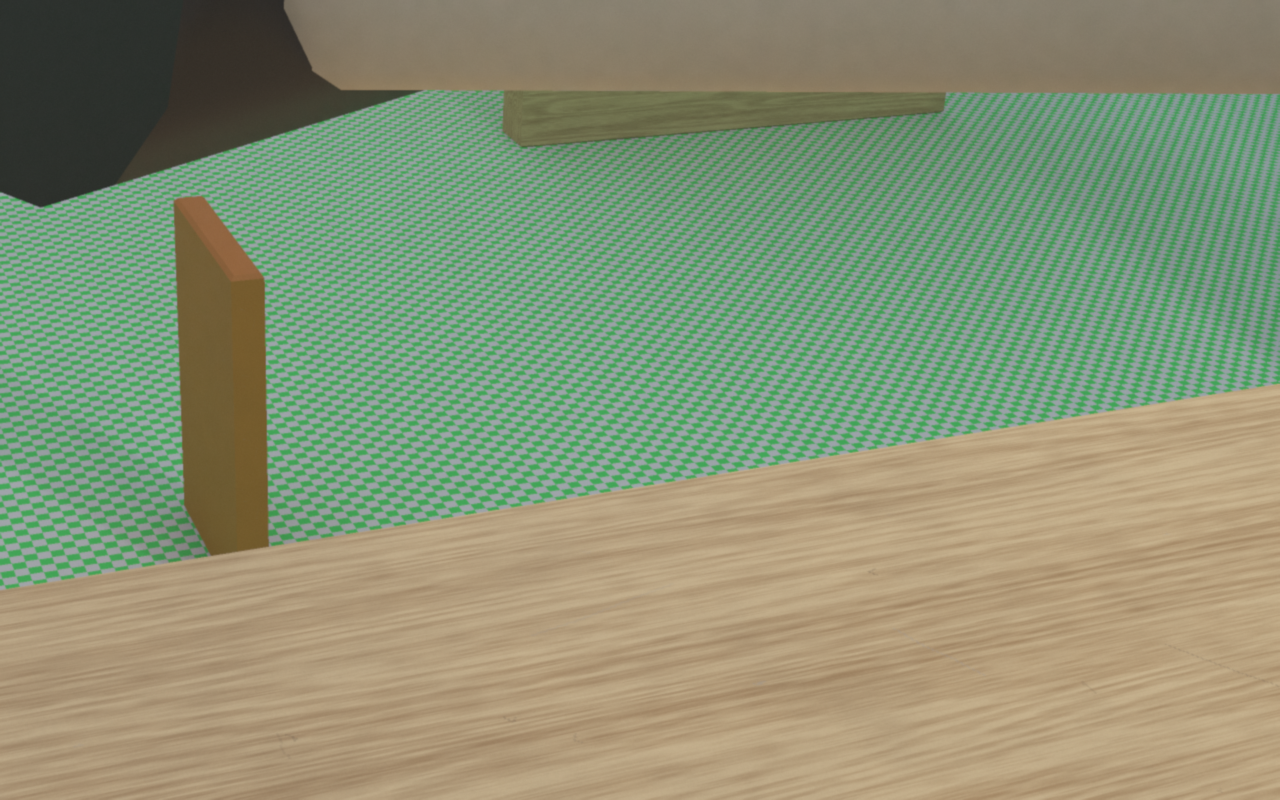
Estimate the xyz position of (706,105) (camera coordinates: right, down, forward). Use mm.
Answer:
(113, -501, 3460)

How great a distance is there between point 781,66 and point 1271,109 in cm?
377.9

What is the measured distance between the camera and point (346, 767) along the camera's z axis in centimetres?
50.4

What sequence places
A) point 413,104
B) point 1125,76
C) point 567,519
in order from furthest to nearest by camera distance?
point 413,104, point 567,519, point 1125,76

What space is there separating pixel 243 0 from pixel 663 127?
317.0 cm

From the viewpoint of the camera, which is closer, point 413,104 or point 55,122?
point 55,122

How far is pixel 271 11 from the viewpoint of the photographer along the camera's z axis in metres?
0.30

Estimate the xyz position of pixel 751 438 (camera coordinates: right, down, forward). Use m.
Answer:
(0.133, 0.046, 2.424)

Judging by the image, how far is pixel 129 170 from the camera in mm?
309

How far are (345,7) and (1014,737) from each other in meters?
0.31

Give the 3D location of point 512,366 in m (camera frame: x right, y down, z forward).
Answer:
(-0.161, -0.042, 2.566)

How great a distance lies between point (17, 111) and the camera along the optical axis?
318mm

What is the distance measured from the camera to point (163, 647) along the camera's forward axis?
54.7cm

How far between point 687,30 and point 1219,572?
397mm

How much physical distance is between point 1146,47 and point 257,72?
13.5 cm

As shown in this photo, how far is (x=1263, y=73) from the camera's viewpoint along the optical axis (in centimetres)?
25.1

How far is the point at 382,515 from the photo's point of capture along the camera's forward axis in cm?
219.6

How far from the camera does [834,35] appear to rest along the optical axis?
27.0 centimetres

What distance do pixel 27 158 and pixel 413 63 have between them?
64 mm

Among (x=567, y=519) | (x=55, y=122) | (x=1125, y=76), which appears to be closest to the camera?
(x=1125, y=76)

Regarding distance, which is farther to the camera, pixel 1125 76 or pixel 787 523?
pixel 787 523

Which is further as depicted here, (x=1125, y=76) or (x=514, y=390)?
(x=514, y=390)

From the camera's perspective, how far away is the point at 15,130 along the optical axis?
0.32 m
